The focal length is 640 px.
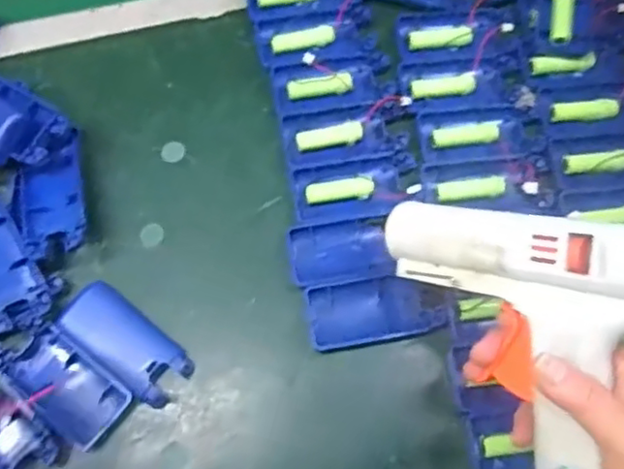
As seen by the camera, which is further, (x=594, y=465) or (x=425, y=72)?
(x=425, y=72)

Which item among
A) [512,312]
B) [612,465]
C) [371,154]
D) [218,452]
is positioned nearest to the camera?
[612,465]

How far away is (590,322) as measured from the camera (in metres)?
0.33

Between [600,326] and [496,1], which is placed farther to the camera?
[496,1]

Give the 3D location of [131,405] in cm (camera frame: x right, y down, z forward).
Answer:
(-12.1, 11.5, 43.1)

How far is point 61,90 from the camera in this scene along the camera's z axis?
1.677 feet

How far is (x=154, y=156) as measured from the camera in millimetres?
498

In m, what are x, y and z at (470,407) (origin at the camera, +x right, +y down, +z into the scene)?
(0.105, 0.114, 0.424)

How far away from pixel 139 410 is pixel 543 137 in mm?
358

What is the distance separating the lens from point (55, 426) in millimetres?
422

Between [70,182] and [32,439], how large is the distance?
180mm

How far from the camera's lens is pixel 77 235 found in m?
0.44

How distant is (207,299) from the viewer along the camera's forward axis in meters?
0.46

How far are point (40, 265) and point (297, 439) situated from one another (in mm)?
213

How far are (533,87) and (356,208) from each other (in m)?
0.18

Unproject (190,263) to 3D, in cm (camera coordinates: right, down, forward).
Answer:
(-8.9, 2.1, 47.1)

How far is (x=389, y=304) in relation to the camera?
45.5 centimetres

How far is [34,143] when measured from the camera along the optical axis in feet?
1.51

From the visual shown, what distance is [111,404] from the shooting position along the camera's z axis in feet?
1.42

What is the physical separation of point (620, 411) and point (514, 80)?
29.8 cm

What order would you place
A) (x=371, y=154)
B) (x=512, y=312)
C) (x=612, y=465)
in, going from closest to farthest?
(x=612, y=465) → (x=512, y=312) → (x=371, y=154)

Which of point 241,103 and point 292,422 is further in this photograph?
point 241,103

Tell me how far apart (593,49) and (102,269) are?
42.2cm
